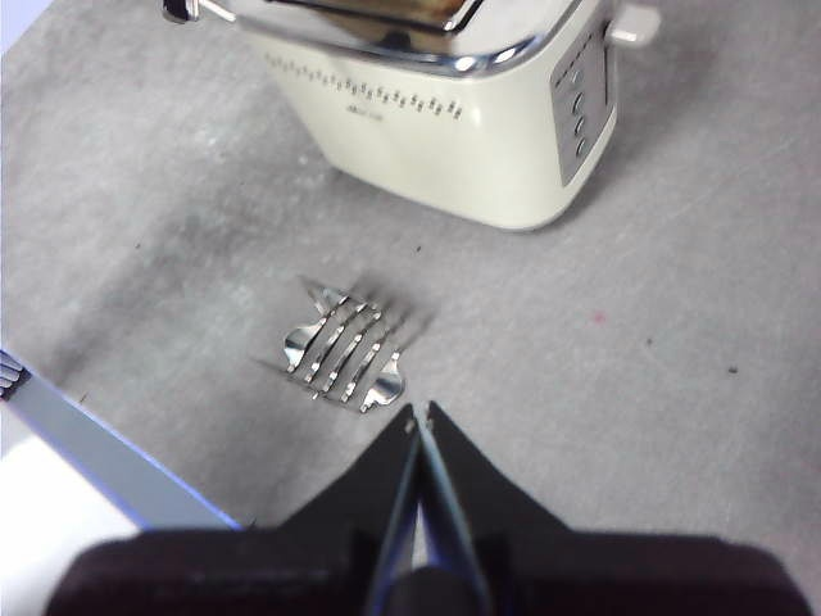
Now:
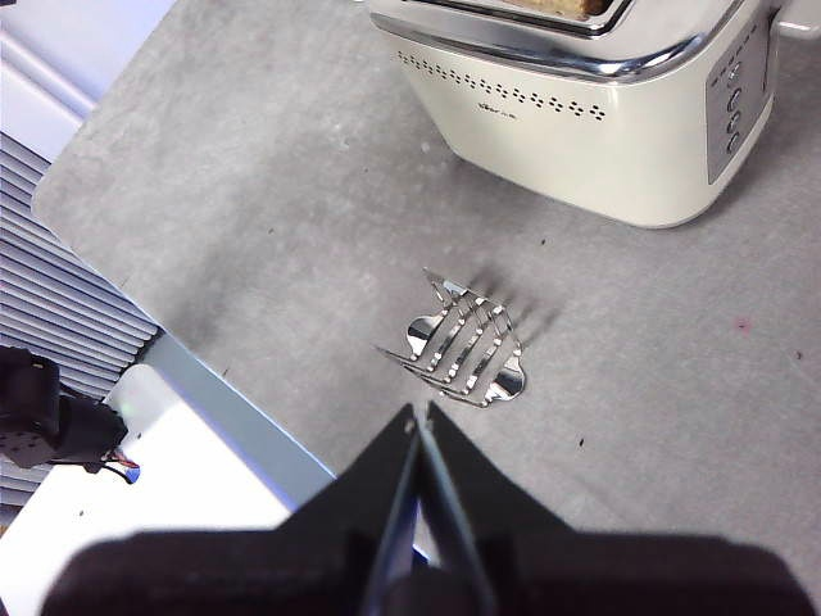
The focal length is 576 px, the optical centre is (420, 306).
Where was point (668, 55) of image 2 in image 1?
[514, 51]
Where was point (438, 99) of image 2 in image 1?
[308, 104]
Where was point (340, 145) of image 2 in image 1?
[215, 159]
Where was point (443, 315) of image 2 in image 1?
[321, 324]
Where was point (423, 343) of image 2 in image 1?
[301, 353]
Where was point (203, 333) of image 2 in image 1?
[57, 358]
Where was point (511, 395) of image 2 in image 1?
[389, 399]
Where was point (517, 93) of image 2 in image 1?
[380, 93]
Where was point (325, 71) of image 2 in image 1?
[199, 87]
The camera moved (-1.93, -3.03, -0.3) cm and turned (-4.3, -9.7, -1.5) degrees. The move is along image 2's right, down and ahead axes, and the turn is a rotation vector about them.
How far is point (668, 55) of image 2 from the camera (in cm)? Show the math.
In image 1: (514, 51)
Lens distortion: small
With the camera's turn undone = (514, 51) rotated by (4.3, 9.7, 1.5) degrees = (632, -12)
Parallax in y = -12 − 55 = -67 px
Pixels from centre = -12 − 306 = -318 px
Depth = (focal length × move down − pixels from centre × move ahead) ÷ parallax = (576 × (-3.03) − (-318) × (-0.3)) ÷ (-67) = (-1745.28 − 95.4) ÷ (-67) = -1840.68 ÷ (-67) = 27.5 cm
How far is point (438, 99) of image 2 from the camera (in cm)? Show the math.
In image 1: (308, 104)
Lens distortion: small
With the camera's turn undone = (308, 104) rotated by (4.3, 9.7, 1.5) degrees = (411, 56)
Parallax in y = 56 − 99 = -43 px
Pixels from centre = 56 − 306 = -250 px
Depth = (focal length × move down − pixels from centre × move ahead) ÷ parallax = (576 × (-3.03) − (-250) × (-0.3)) ÷ (-43) = (-1745.28 − 75) ÷ (-43) = -1820.28 ÷ (-43) = 42.3 cm
